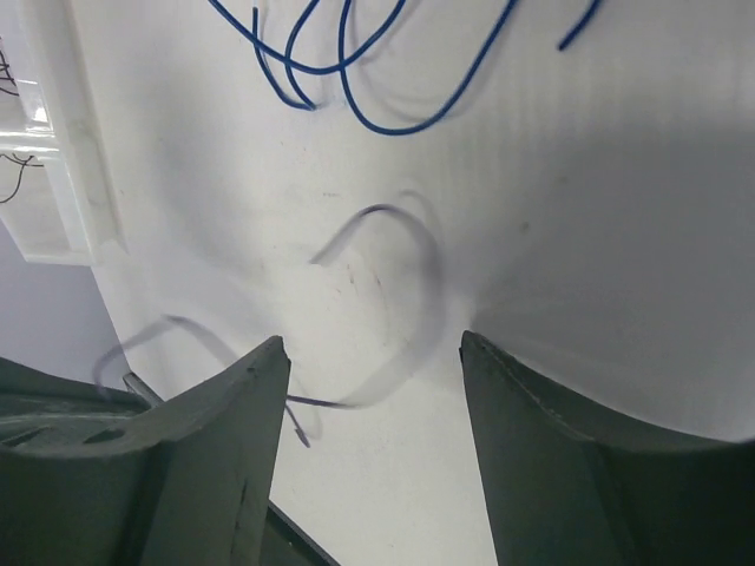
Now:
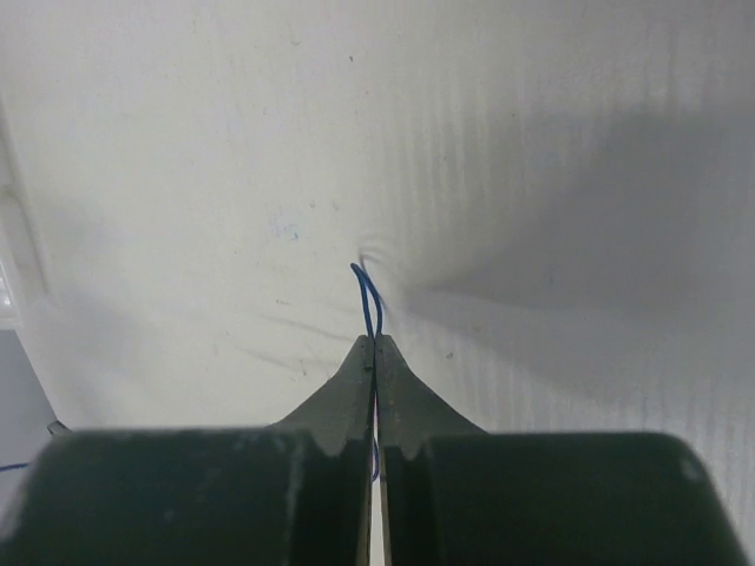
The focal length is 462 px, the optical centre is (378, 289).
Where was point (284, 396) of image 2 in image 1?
[329, 315]
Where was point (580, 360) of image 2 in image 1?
[716, 200]
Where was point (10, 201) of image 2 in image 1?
[84, 135]
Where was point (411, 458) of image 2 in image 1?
on the gripper
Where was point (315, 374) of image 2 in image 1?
[362, 282]
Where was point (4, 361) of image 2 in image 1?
[87, 311]
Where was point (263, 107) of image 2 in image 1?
out of view
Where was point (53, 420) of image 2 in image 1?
[126, 367]
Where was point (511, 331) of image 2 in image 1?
[610, 176]
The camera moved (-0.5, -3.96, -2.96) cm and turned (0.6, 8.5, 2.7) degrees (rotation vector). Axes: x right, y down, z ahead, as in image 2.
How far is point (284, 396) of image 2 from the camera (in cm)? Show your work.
Same point in image 1: (329, 315)
Lens distortion: small
Without the rotation = (329, 315) rotated by (-0.6, -8.5, -2.7) degrees = (259, 325)
Shift in y = 325 − 396 = -71 px
Pixels from centre = 325 − 289 = 36 px
Depth = (focal length × move down − pixels from centre × move ahead) / shift = (462 × (-3.96) − 36 × (-2.96)) / (-71) = (-1829.52 − (-106.56)) / (-71) = -1722.96 / (-71) = 24.3 cm
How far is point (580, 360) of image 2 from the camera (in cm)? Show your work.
Same point in image 1: (716, 200)
Lens distortion: small
Without the rotation = (716, 200) rotated by (-0.6, -8.5, -2.7) degrees = (616, 200)
Shift in y = 200 − 360 = -160 px
Pixels from centre = 200 − 289 = -89 px
Depth = (focal length × move down − pixels from centre × move ahead) / shift = (462 × (-3.96) − (-89) × (-2.96)) / (-160) = (-1829.52 − 263.44) / (-160) = -2092.96 / (-160) = 13.1 cm
